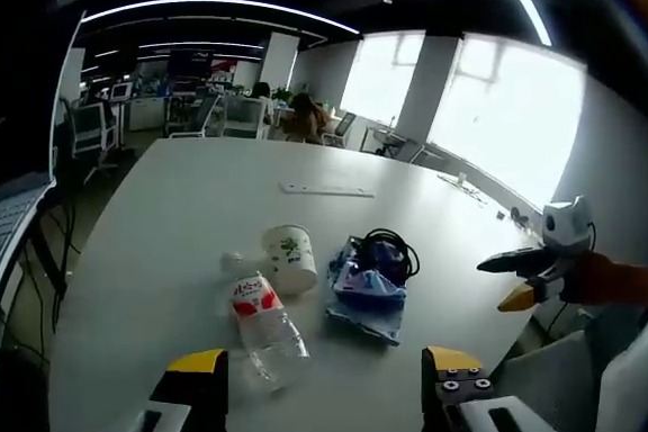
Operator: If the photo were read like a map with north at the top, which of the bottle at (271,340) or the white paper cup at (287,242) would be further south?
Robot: the bottle
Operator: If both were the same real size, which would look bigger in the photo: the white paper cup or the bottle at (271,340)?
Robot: the bottle
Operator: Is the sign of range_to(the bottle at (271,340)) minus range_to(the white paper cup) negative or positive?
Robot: negative
